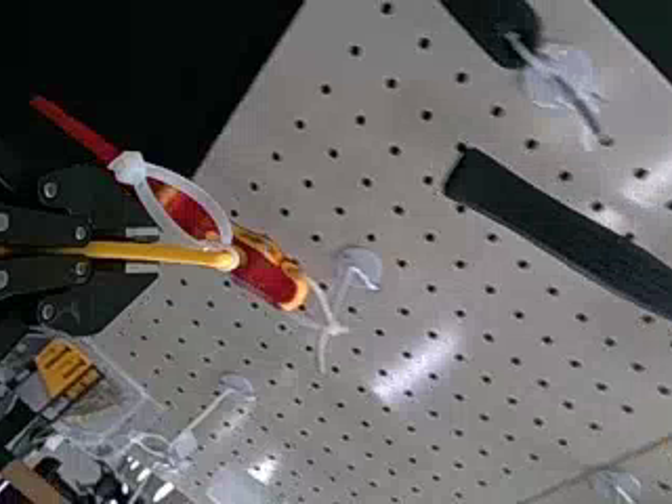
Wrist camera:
1. What's the camera-distance offset of the spot at (127, 368) beyond the spot at (274, 221), in centimetres? Write numbers in words.
fourteen centimetres
2. What's the camera depth reading for the spot at (668, 242), in centimetres? Write numbers in words.
twenty-nine centimetres
3. need distance the spot at (463, 208) to the spot at (633, 318)
Use centimetres. Write numbers in words.
fourteen centimetres
